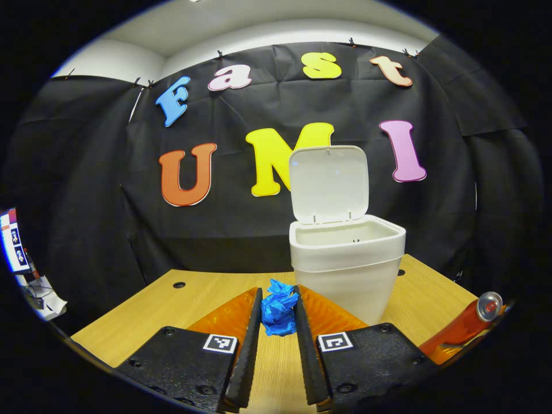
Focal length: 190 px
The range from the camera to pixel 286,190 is 64.4 centimetres.
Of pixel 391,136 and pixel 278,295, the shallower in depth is pixel 278,295.
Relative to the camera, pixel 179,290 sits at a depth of 51.5 centimetres.
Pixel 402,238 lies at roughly 21.4 centimetres from the camera.
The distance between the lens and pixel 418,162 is 56.2 centimetres.
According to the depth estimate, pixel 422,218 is 57.8 centimetres from the camera.
